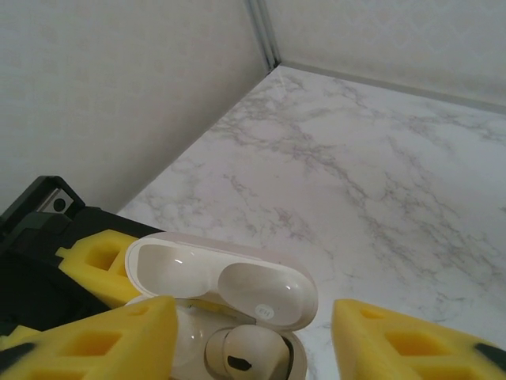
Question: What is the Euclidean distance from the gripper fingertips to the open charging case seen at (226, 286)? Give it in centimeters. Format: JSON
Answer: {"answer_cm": 1}

